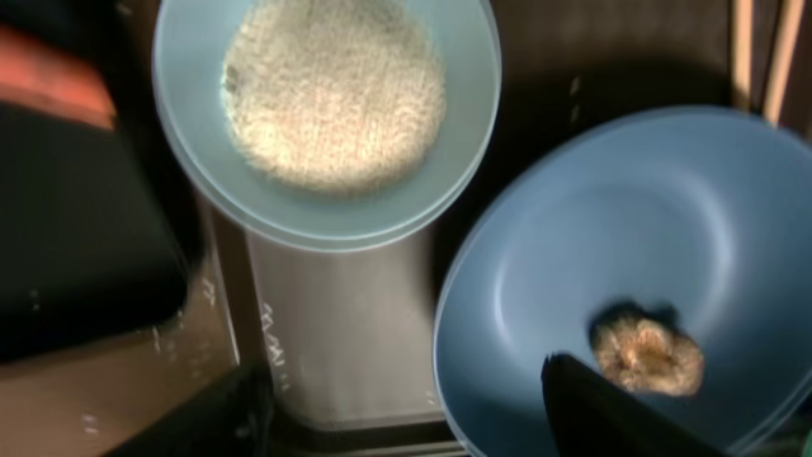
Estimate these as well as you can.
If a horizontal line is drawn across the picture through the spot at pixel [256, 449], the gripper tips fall above it.
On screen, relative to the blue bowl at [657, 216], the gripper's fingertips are lower.
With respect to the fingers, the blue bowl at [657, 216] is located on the right.
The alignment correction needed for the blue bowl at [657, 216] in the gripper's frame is 0.14 m to the right and 0.02 m down.
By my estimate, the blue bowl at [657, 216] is 0.22 m from the camera.
